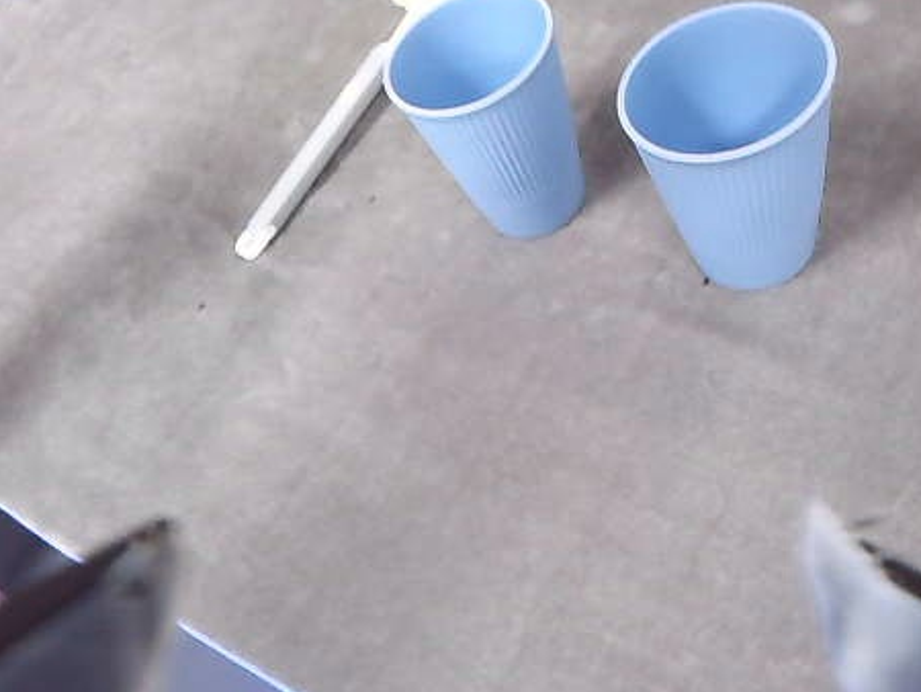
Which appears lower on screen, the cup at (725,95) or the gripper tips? The gripper tips.
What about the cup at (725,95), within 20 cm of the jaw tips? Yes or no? No.
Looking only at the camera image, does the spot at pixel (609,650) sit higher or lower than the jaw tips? Lower.
